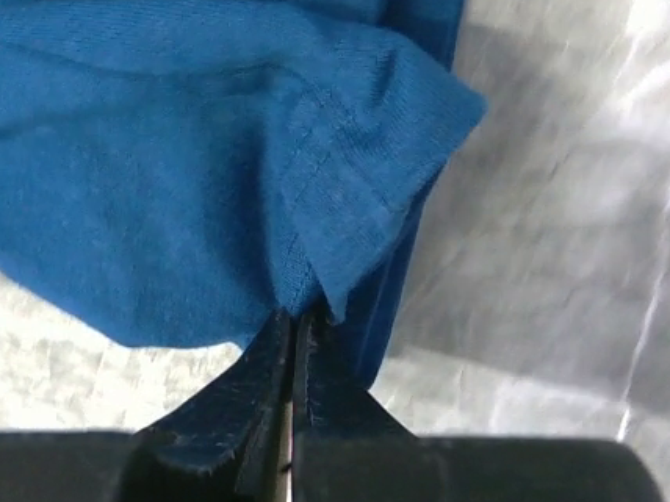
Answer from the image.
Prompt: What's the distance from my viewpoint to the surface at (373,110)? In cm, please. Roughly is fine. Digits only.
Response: 12

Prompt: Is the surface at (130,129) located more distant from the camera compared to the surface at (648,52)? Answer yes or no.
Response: Yes.

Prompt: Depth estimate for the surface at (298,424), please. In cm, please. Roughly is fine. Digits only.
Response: 8

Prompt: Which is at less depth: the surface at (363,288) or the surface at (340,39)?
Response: surface at (340,39)

